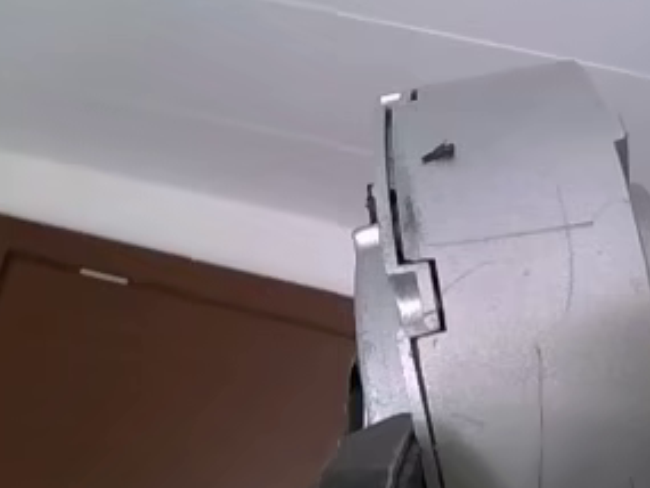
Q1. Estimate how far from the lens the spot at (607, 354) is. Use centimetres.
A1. 8.9

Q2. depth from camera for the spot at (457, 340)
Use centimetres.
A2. 9.3

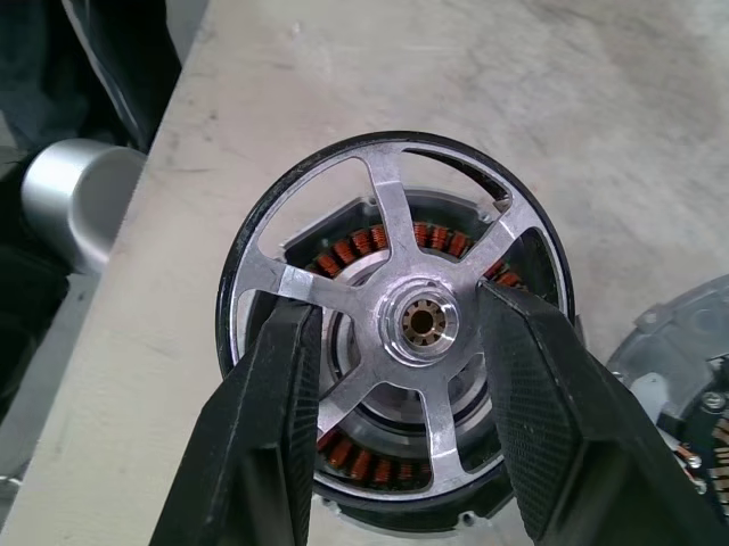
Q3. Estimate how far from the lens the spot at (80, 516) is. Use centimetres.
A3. 14.0

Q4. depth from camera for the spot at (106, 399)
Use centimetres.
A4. 15.2

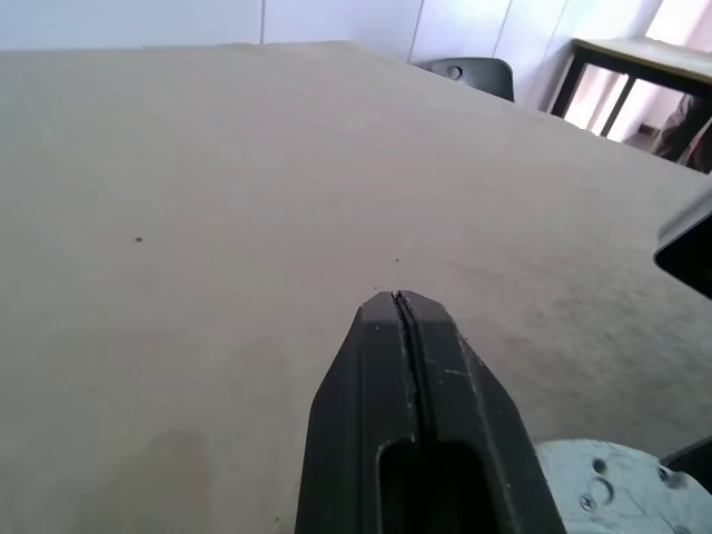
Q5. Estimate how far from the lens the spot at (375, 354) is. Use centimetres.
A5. 7.0

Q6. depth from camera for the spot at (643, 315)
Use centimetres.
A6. 25.3

